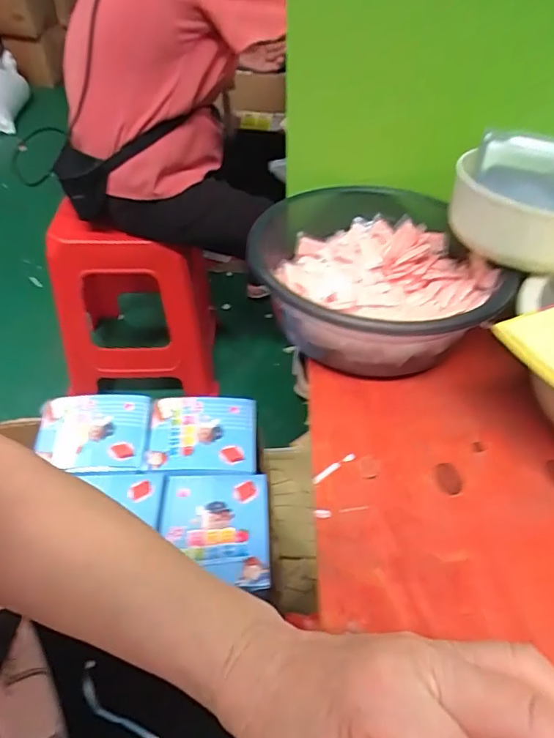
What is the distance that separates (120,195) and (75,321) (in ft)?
1.197

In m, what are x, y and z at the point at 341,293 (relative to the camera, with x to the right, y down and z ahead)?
(0.072, -0.083, 0.566)

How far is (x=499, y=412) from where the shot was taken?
0.502 m

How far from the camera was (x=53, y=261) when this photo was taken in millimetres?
1100

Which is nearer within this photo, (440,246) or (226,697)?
(226,697)

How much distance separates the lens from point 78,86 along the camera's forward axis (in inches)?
59.42

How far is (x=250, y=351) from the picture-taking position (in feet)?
4.887

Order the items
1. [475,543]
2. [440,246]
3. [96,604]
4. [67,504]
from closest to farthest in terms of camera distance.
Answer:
1. [96,604]
2. [67,504]
3. [475,543]
4. [440,246]

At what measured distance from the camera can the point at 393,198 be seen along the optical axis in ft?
1.975

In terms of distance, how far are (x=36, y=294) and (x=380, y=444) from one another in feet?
5.129

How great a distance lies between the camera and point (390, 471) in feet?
1.456

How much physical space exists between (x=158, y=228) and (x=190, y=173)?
0.418 ft

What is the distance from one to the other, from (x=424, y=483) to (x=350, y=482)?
6.2 cm

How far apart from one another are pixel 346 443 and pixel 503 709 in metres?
0.293

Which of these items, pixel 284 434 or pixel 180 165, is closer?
pixel 180 165

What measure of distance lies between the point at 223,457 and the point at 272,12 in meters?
0.875

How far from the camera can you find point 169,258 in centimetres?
109.0

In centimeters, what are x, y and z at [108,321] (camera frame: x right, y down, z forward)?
(-52.1, -14.8, 157.2)

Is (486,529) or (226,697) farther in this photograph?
(486,529)

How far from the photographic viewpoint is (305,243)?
0.603 meters

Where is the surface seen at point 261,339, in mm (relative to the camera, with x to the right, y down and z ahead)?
(-45, -90, 1540)

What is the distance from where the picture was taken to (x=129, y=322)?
1560mm

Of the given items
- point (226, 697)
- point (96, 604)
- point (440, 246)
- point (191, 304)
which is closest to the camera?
point (226, 697)
